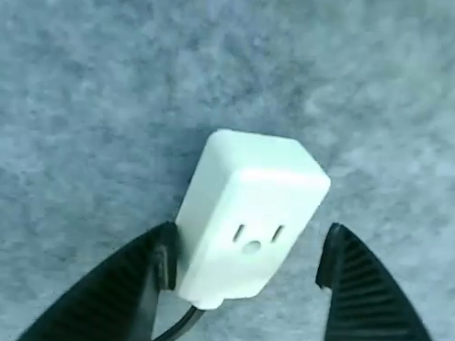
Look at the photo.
The white outlet socket at (250, 210) measures 3.2 cm across.
End to end, the white outlet socket at (250, 210) spans about 5.3 cm.
